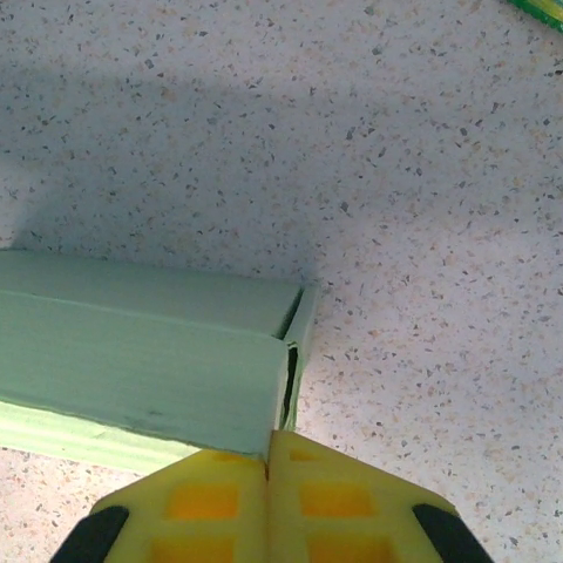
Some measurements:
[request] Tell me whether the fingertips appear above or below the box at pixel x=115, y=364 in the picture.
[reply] Below.
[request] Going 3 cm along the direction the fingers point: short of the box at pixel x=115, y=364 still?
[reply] No.
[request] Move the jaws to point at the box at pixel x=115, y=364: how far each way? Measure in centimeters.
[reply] Left 3.4 cm and up 1.1 cm.
